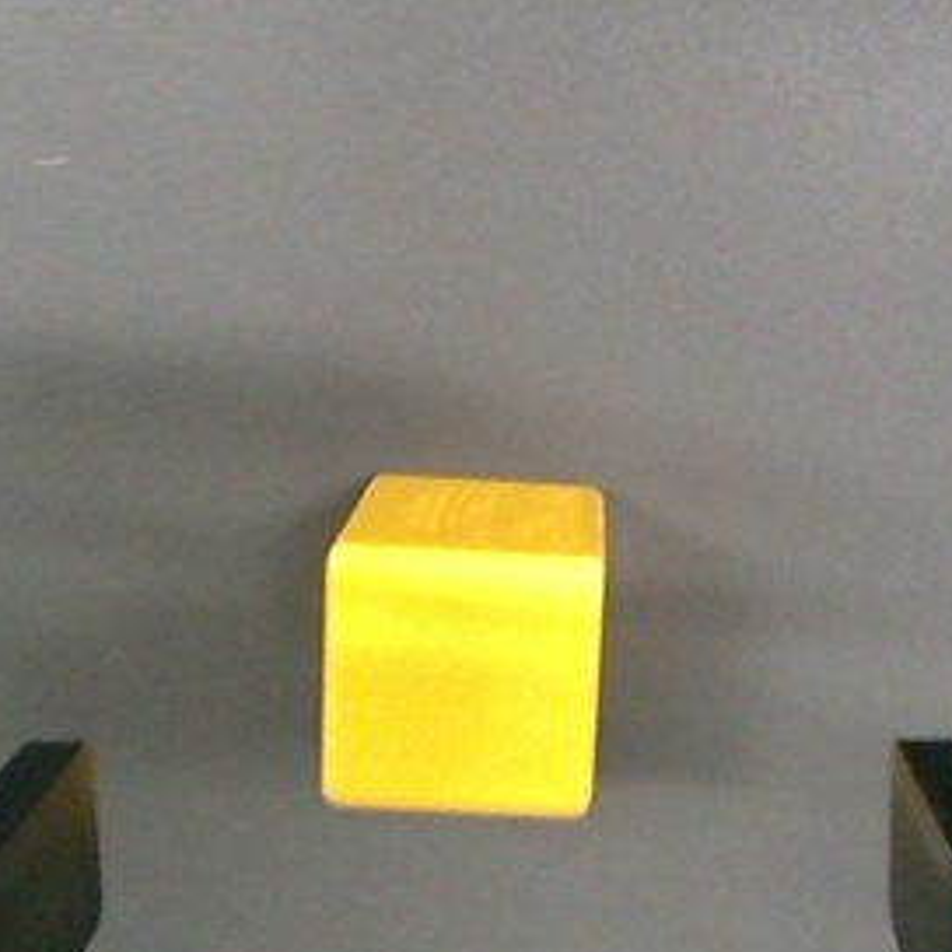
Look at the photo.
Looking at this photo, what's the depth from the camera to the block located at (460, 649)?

Roughly 24.0 cm from the viewpoint.

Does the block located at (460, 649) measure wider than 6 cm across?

No

